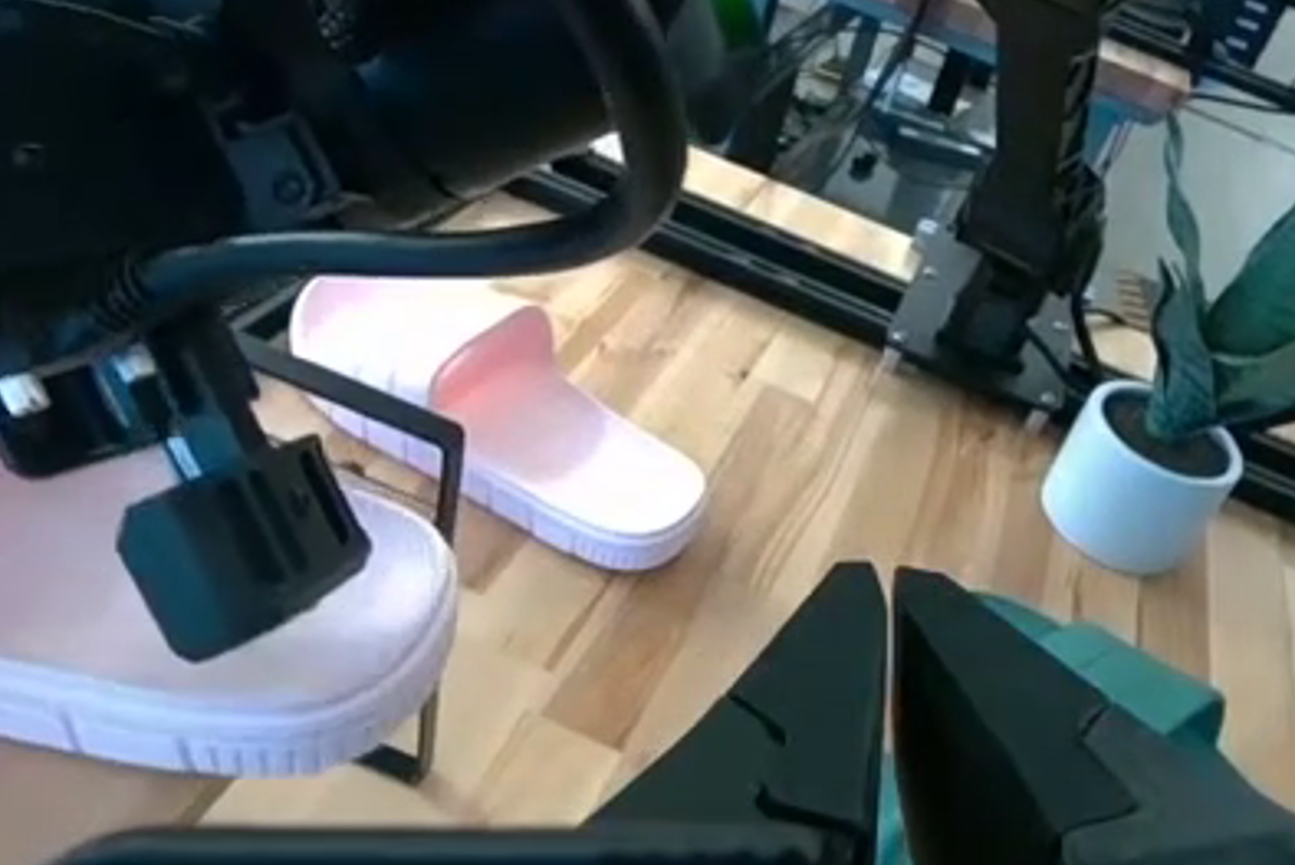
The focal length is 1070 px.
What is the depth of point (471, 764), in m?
0.424
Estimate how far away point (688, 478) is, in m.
0.542
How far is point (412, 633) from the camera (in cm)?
22.3
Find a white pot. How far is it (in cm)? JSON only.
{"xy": [1132, 508], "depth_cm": 61.2}
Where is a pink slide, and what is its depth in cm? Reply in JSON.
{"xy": [576, 475], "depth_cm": 53.0}
